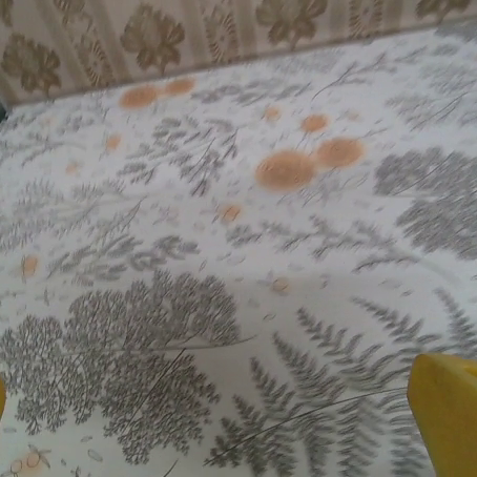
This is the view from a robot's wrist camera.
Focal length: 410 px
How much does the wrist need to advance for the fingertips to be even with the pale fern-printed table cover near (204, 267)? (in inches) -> 5.9 in more.
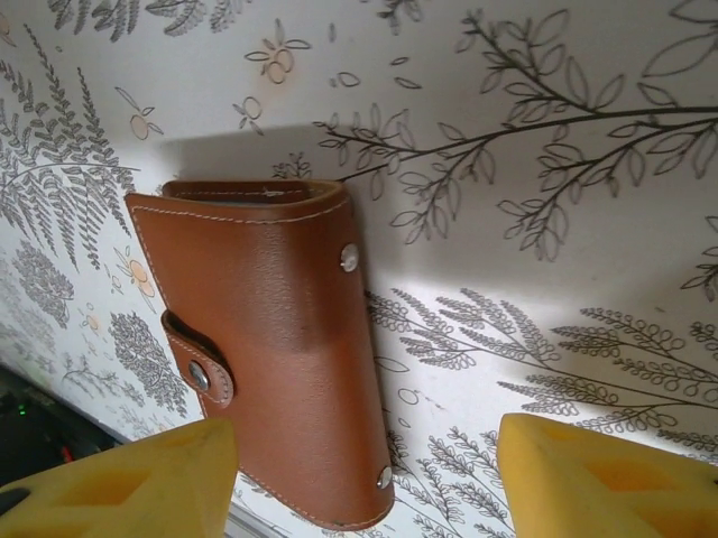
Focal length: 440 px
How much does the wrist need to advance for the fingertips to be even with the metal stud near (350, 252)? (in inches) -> 1.0 in more.
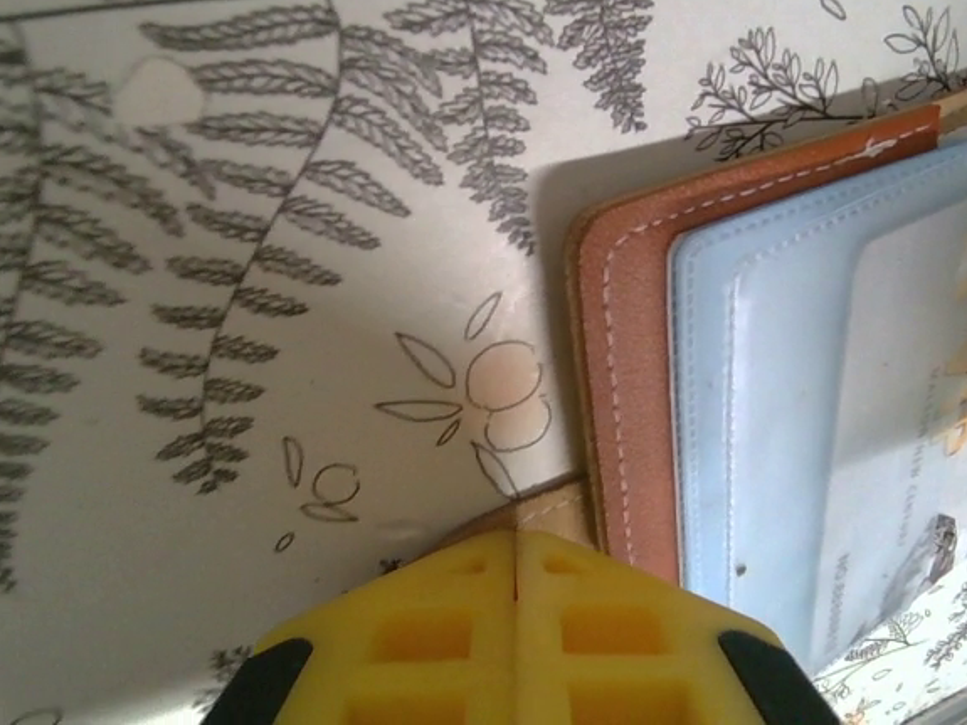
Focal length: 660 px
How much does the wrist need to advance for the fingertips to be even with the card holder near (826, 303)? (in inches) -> 0.6 in more.
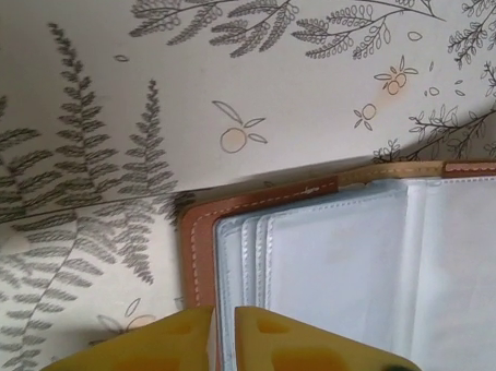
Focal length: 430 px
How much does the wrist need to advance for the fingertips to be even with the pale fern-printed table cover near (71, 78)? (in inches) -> 1.5 in more.
